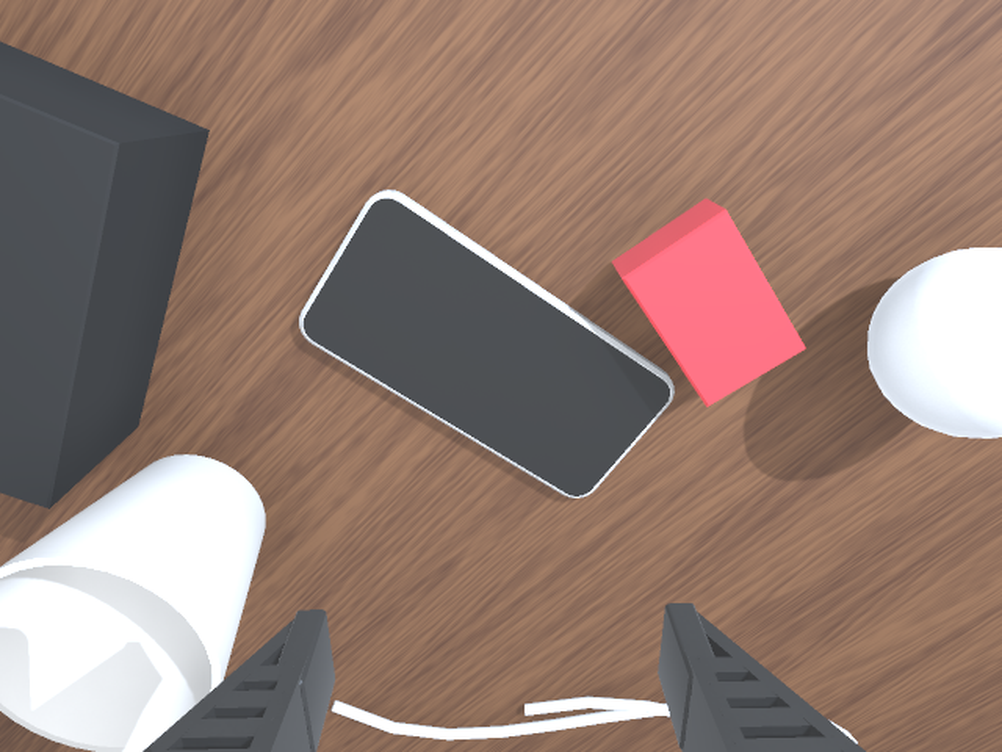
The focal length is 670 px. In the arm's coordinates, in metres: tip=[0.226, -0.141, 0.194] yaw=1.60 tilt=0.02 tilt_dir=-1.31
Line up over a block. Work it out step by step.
Block: at (710, 301)
Going straight down, the gripper lands at: (501, 361)
Error right in the image ≈ 0.075 m
Error up in the image ≈ 0.030 m
Image right, in the arm's axes = (cos(yaw), sin(yaw)) = (cos(1.60), sin(1.60)) = (-0.029, 1.000)
Image up, in the arm's axes = (-sin(yaw), cos(yaw)) = (-1.000, -0.029)
Move = error right · image right + error up · image up = 0.075 · (-0.029, 1.000) + 0.030 · (-1.000, -0.029) = (-0.032, 0.074) m
New position = tip + move = (0.226, -0.141) + (-0.032, 0.074) = (0.194, -0.067) m
Length of the move = √((-0.032)² + 0.074²) = 0.081 m
Lined up already (within 0.02 m)? 0.081 ≥ 0.02, so no
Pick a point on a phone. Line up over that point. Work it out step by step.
Phone: at (482, 347)
Going straight down, the gripper lands at: (501, 361)
Error right in the image ≈ -0.007 m
Error up in the image ≈ 0.006 m
Image right, in the arm's axes = (cos(yaw), sin(yaw)) = (cos(1.60), sin(1.60)) = (-0.029, 1.000)
Image up, in the arm's axes = (-sin(yaw), cos(yaw)) = (-1.000, -0.029)
Move = error right · image right + error up · image up = -0.007 · (-0.029, 1.000) + 0.006 · (-1.000, -0.029) = (-0.006, -0.007) m
New position = tip + move = (0.226, -0.141) + (-0.006, -0.007) = (0.220, -0.148) m
Length of the move = √((-0.006)² + (-0.007)²) = 0.009 m
Lined up already (within 0.02 m)? 0.009 < 0.02, so yes
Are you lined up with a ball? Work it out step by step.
Ball: at (943, 343)
Going straight down, the gripper lands at: (501, 361)
Error right in the image ≈ 0.143 m
Error up in the image ≈ 0.024 m
Image right, in the arm's axes = (cos(yaw), sin(yaw)) = (cos(1.60), sin(1.60)) = (-0.029, 1.000)
Image up, in the arm's axes = (-sin(yaw), cos(yaw)) = (-1.000, -0.029)
Move = error right · image right + error up · image up = 0.143 · (-0.029, 1.000) + 0.024 · (-1.000, -0.029) = (-0.028, 0.142) m
New position = tip + move = (0.226, -0.141) + (-0.028, 0.142) = (0.198, 0.001) m
Length of the move = √((-0.028)² + 0.142²) = 0.145 m
Lined up (within 0.02 m)? 0.145 ≥ 0.02, so no
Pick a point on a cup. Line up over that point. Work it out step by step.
Cup: at (113, 630)
Going straight down, the gripper lands at: (501, 361)
Error right in the image ≈ -0.160 m
Error up in the image ≈ -0.105 m
Image right, in the arm's axes = (cos(yaw), sin(yaw)) = (cos(1.60), sin(1.60)) = (-0.029, 1.000)
Image up, in the arm's axes = (-sin(yaw), cos(yaw)) = (-1.000, -0.029)
Move = error right · image right + error up · image up = -0.160 · (-0.029, 1.000) + (-0.105) · (-1.000, -0.029) = (0.110, -0.157) m
New position = tip + move = (0.226, -0.141) + (0.110, -0.157) = (0.336, -0.298) m
Length of the move = √(0.110² + (-0.157)²) = 0.192 m
Lined up already (within 0.02 m)? 0.192 ≥ 0.02, so no
